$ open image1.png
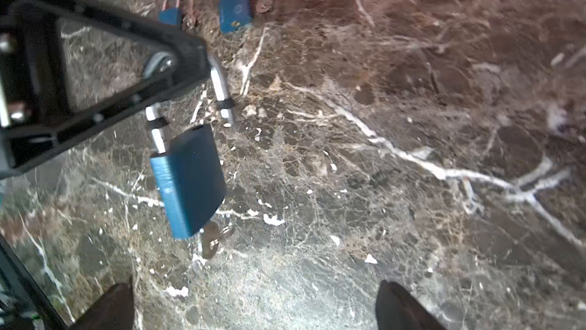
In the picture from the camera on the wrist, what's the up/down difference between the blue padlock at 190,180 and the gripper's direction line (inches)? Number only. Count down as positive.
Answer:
-0.2
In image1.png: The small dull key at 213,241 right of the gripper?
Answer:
No.
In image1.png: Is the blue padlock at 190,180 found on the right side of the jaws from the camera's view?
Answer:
No.
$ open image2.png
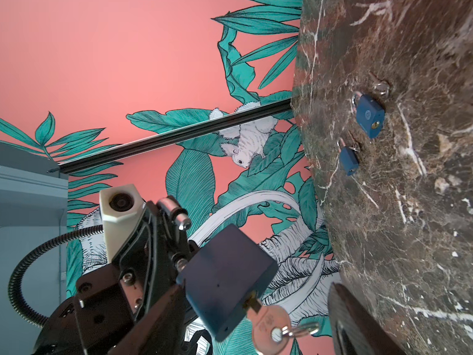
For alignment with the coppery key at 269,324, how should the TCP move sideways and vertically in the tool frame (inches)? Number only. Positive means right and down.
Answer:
(0.3, 0.7)
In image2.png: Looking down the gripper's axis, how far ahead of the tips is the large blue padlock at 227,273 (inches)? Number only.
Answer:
0.6
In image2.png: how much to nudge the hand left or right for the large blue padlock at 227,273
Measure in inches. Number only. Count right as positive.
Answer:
-0.5
